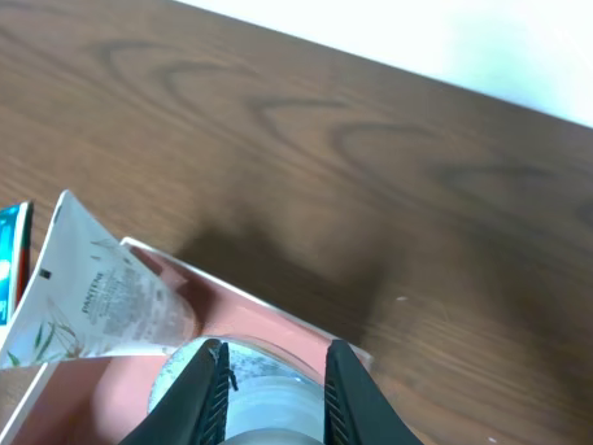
What is the depth value of the spot at pixel 487,104?
(A) 868 millimetres
(B) 437 millimetres
(C) 220 millimetres
Answer: B
How far away from the viewer does the spot at pixel 393,288 sit?
(A) 375 millimetres
(B) 206 millimetres
Answer: A
The spot at pixel 129,260 or the spot at pixel 369,264: which one is nearer the camera?
(A) the spot at pixel 129,260
(B) the spot at pixel 369,264
Answer: A
From where this photo was taken, how far away is the spot at pixel 370,380?
(A) 24 millimetres
(B) 43 millimetres
(C) 134 millimetres
(D) 76 millimetres
Answer: D
Kindly provide the distance between the spot at pixel 370,380 and the spot at pixel 129,260.
(A) 89 millimetres
(B) 131 millimetres
(C) 192 millimetres
Answer: C
In the actual world, the spot at pixel 487,104 is how far from the spot at pixel 341,222?
(A) 197 millimetres
(B) 395 millimetres
(C) 790 millimetres
Answer: A
